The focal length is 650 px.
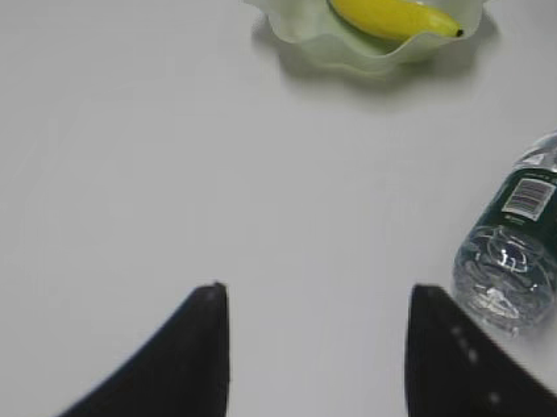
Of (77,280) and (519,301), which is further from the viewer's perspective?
(77,280)

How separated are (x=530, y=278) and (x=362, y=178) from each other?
0.147 m

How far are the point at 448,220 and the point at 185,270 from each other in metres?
0.176

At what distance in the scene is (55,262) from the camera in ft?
1.416

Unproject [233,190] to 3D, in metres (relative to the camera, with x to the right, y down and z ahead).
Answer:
(-0.032, -0.013, 0.461)

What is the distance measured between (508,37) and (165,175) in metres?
0.319

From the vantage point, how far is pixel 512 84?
511mm

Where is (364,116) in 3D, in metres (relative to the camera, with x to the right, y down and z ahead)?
(0.067, -0.072, 0.499)

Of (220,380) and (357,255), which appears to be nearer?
(220,380)

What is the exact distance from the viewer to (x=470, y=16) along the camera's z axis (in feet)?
1.689

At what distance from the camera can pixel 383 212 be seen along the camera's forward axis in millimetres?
439

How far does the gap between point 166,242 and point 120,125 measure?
126mm

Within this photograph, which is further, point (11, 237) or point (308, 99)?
point (308, 99)

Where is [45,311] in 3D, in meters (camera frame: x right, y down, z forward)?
(-0.142, 0.062, 0.410)

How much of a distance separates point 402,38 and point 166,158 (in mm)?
213

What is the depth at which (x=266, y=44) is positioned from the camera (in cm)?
56.6

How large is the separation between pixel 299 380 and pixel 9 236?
22.2cm

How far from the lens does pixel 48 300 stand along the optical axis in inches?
16.31

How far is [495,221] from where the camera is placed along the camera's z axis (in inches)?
14.38

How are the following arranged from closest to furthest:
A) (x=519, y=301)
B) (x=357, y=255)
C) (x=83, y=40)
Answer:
(x=519, y=301) < (x=357, y=255) < (x=83, y=40)

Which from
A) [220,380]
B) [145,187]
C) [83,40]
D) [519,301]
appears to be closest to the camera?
[220,380]

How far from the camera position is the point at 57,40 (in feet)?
1.929

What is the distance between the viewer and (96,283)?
0.419 meters
